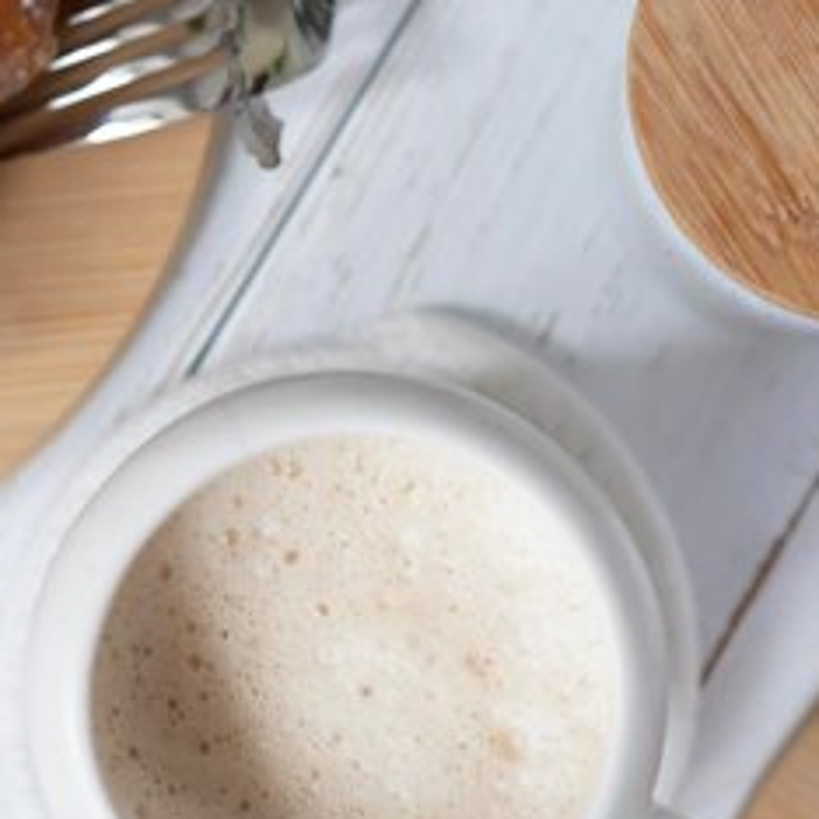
The camera depth at the cappuccino foam is 22.7 inches.
Measured point to point, the cappuccino foam located at [358, 687] and the spot at pixel [316, 547] are 0.9 inches apart.
The direct distance between the spot at pixel [253, 663] and the spot at pixel [183, 218] works out to 2.9 inches.
The estimated depth of the spot at pixel [316, 547] from the camera is 22.4 inches.
The estimated depth of the spot at pixel [491, 796] from the camera is 22.6 inches.
The distance from the camera to the spot at pixel [183, 218] is 23.7 inches.
From the lens, the spot at pixel [253, 663] is about 22.6 inches away.
